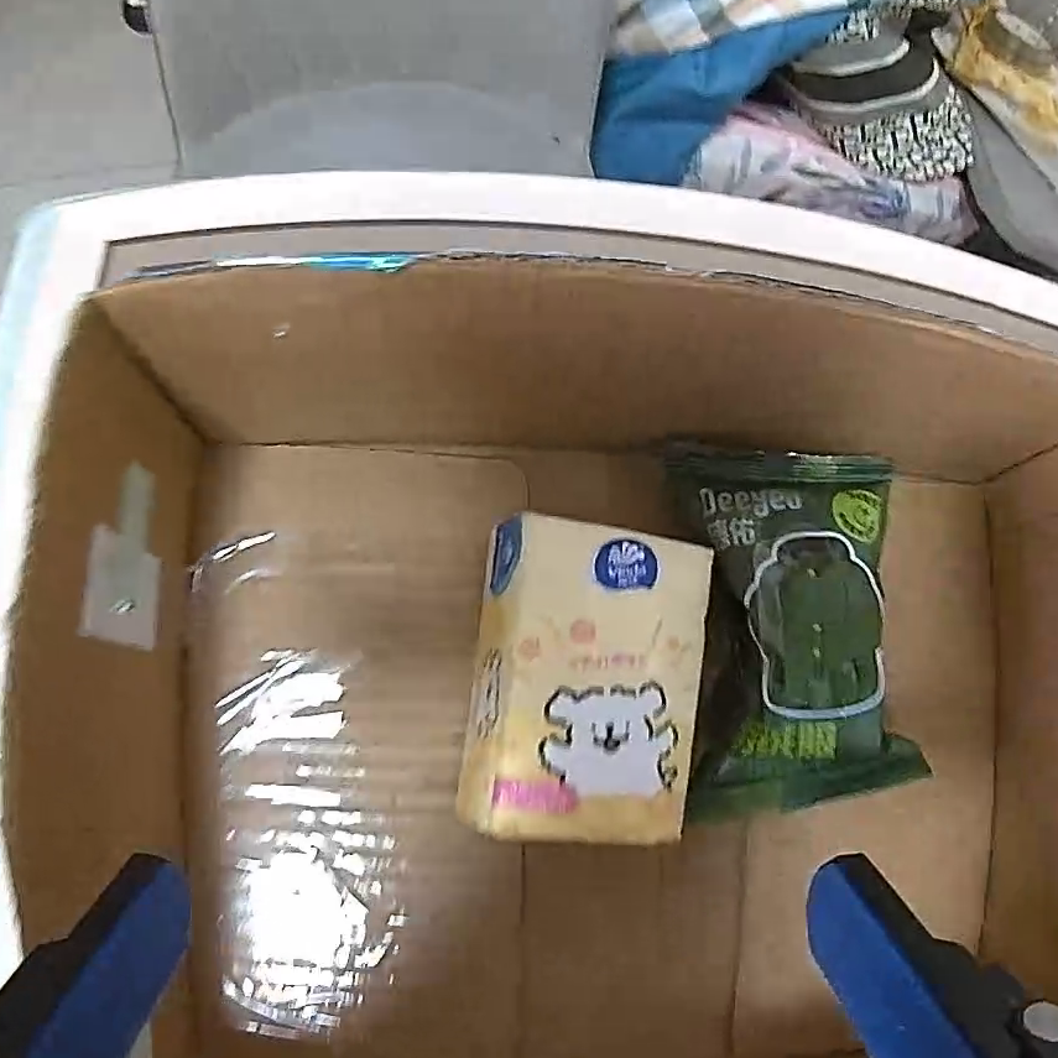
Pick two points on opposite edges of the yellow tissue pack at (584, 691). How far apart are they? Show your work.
Actual size ≈ 9.1 cm
Opposite edges: (566, 842), (606, 524)
Apparent size = sqrt((606 - 566)^2 + (842 - 524)^2) = 321 px
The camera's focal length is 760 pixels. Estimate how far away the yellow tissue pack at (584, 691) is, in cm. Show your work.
Depth = focal length * actual size / apparent size = 760 * 9.1 / 321 = 21.5 cm
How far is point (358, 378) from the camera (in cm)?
20.6
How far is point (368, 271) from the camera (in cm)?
15.5
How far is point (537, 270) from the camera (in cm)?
15.8
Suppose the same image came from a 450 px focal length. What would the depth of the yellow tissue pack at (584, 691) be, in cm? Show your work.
Depth = focal length * actual size / apparent size = 450 * 9.1 / 321 = 12.8 cm
